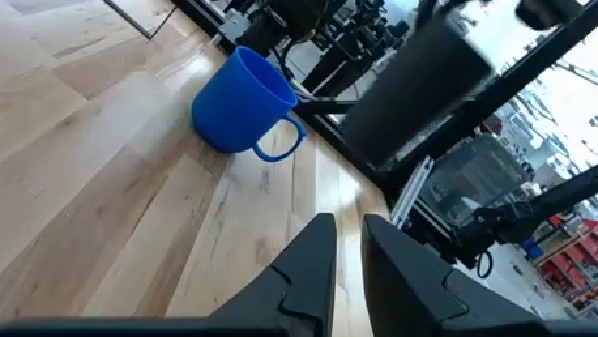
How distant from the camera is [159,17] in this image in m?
0.62

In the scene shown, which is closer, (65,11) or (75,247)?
(75,247)

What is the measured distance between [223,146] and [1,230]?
0.824 ft

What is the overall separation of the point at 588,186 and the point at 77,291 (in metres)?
0.85

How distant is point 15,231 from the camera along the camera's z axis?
0.799ft

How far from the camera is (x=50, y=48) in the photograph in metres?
0.38

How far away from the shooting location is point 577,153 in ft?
12.22

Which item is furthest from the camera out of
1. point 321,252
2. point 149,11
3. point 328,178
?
point 328,178

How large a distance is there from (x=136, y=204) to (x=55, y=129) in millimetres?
80

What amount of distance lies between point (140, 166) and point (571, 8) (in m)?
0.38

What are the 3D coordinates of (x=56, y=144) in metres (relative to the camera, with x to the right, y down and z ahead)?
(-0.174, -0.018, 0.310)

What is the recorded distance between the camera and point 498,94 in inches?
29.49

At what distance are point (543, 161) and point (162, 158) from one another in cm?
417.5

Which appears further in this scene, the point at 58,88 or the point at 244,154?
the point at 244,154

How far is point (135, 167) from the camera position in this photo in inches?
13.99

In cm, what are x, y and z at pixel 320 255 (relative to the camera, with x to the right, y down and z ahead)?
(0.4, 1.6, 8.0)

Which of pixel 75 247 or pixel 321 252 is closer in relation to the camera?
pixel 321 252

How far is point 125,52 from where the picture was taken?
18.75 inches

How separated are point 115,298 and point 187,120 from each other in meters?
0.25

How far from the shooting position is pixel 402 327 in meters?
0.07

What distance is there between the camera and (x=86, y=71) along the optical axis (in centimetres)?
39.9

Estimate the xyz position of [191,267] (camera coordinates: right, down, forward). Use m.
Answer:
(-0.081, 0.075, 0.325)

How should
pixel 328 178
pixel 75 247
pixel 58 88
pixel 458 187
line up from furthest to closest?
pixel 458 187, pixel 328 178, pixel 58 88, pixel 75 247
